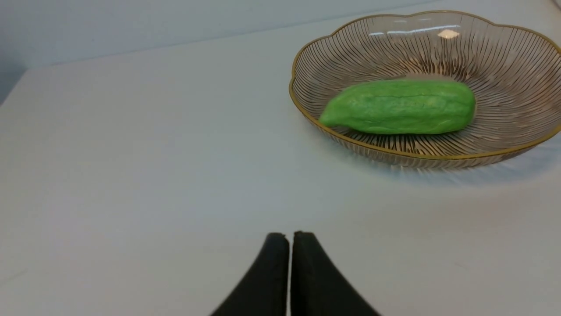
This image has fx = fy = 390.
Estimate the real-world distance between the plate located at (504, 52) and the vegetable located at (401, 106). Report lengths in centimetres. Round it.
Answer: 16 cm
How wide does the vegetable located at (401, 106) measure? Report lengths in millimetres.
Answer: 47 mm
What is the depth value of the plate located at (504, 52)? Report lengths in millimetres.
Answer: 393 mm
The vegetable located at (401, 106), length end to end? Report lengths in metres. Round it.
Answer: 0.12 m
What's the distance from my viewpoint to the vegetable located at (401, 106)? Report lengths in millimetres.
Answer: 315 mm
